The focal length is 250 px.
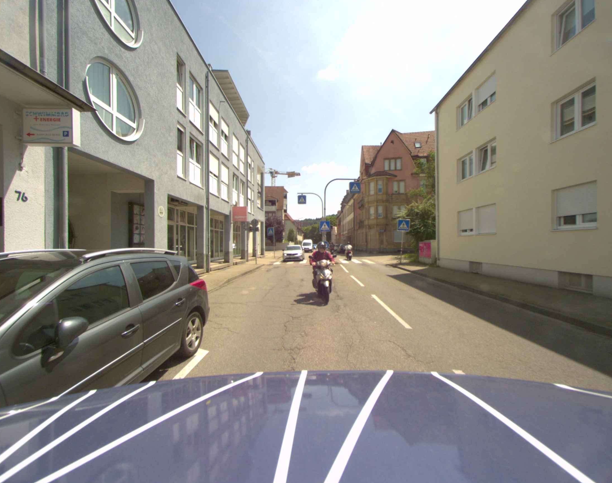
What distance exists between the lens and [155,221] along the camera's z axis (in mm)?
8749

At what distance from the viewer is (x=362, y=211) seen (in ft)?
143

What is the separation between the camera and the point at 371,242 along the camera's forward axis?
3653 cm

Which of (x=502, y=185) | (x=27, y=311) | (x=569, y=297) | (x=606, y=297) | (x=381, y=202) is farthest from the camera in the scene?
(x=381, y=202)

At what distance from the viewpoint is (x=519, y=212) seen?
9.28 meters

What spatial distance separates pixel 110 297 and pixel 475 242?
1360 cm

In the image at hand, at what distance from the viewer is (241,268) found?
16.0m

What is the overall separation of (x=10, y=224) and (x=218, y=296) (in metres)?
4.91

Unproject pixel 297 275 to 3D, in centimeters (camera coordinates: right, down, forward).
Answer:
(-45, 177, 1327)

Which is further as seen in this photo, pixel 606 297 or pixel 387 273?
pixel 387 273

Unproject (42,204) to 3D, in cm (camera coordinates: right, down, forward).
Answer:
(-532, -75, 508)

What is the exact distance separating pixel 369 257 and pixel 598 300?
2244cm

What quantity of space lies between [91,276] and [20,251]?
3995mm

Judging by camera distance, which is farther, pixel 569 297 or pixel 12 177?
pixel 569 297

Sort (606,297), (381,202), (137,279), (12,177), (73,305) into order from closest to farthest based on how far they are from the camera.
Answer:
(137,279) → (73,305) → (12,177) → (606,297) → (381,202)

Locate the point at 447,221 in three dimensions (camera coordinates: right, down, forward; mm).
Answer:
(8024, -1144, 14405)

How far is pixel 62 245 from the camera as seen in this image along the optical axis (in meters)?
5.45

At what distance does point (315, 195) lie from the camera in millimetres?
25266

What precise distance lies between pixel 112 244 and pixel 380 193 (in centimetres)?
3218

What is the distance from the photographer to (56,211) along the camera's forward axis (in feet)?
17.2

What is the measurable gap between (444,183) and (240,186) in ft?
45.4

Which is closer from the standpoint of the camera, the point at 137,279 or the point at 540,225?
the point at 137,279

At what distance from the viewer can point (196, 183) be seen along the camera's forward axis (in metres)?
12.1
